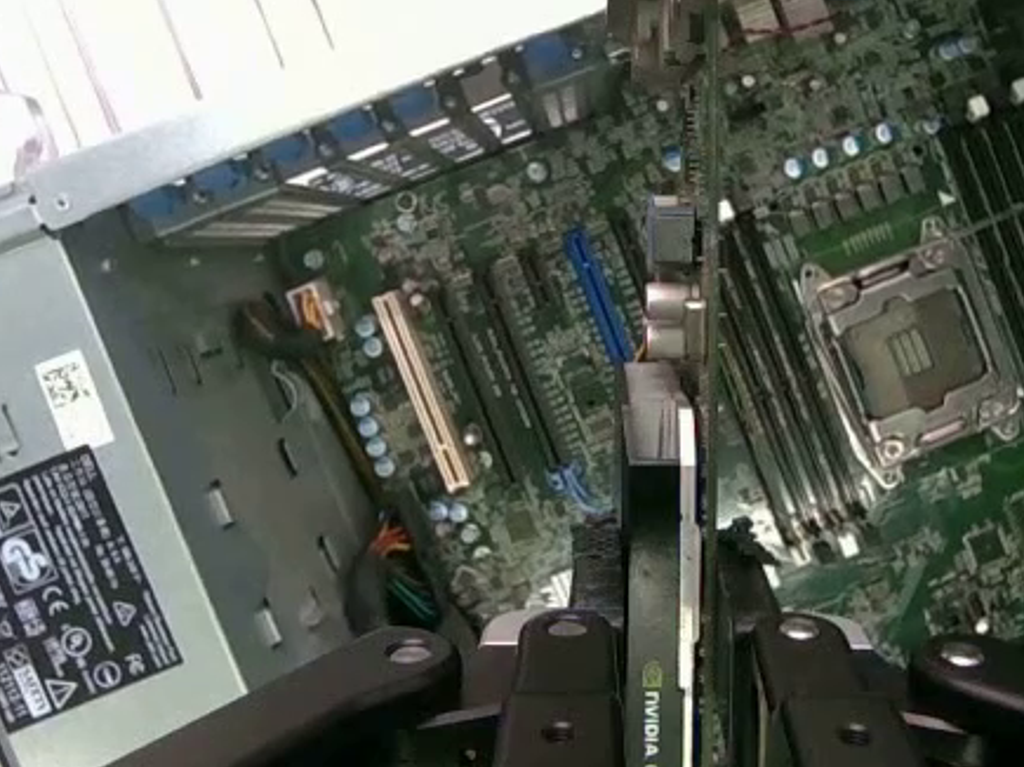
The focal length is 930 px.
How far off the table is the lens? about 41.2 cm
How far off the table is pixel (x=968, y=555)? about 1.6 cm
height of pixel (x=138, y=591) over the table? about 16.5 cm
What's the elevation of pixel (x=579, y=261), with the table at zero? about 2.5 cm
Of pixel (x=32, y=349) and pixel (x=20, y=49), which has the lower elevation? pixel (x=20, y=49)
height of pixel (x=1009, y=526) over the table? about 1.6 cm
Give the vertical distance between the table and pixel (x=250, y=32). about 0.0 cm
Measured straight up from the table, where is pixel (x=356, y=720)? about 31.5 cm
